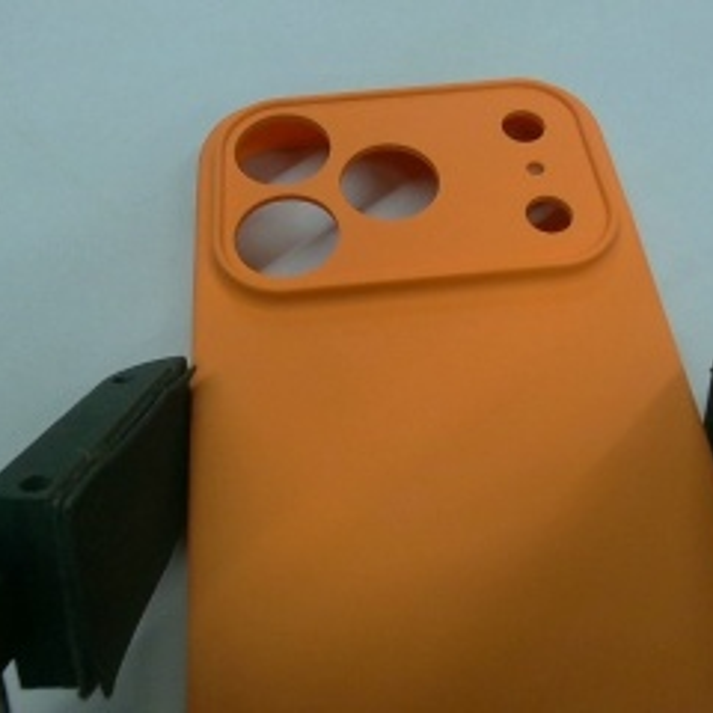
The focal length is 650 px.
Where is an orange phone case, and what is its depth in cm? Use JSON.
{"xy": [467, 554], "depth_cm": 7.8}
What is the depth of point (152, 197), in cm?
12.8
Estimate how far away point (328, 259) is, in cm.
9.4
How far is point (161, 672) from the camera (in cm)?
8.2
